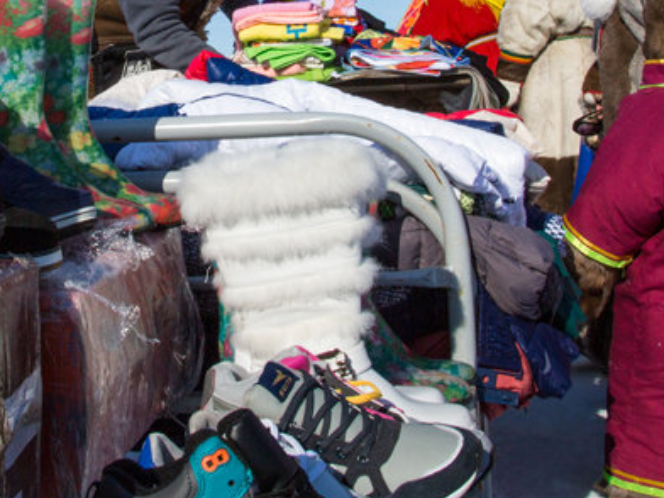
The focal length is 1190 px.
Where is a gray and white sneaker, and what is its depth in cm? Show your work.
Location: (354, 436)
Endpoints: (205, 378), (473, 483)
Span in the image = √((473 − 205)² + (483 − 378)²) = 288 px
True span ≈ 26.8 cm
Distance from the camera = focal length × true span ÷ span in the image = 1190 × 26.8 ÷ 288 = 110.7 cm
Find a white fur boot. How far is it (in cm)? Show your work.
Location: (297, 258)
Endpoints: (236, 153), (415, 417)
Span in the image = √((415 − 236)² + (417 − 153)²) = 319 px
True span ≈ 34.7 cm
Distance from the camera = focal length × true span ÷ span in the image = 1190 × 34.7 ÷ 319 = 129.4 cm
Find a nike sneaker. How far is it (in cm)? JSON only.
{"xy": [326, 490], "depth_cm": 105.0}
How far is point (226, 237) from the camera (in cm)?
129.8
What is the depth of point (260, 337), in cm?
128.9
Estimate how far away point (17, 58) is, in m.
1.567
